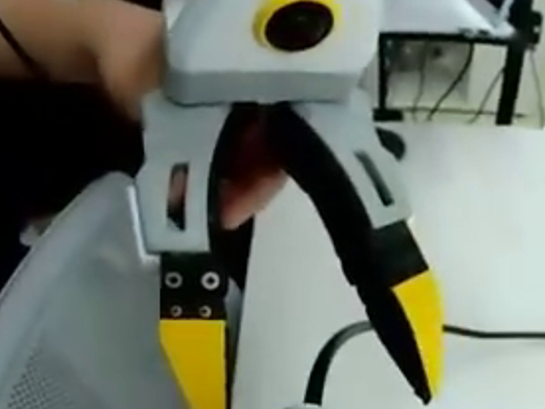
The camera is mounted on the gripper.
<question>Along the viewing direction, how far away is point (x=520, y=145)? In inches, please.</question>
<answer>20.2in.</answer>
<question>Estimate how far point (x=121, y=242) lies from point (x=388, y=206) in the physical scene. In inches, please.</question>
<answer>8.5in.</answer>
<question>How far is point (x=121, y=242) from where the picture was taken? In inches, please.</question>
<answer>11.8in.</answer>
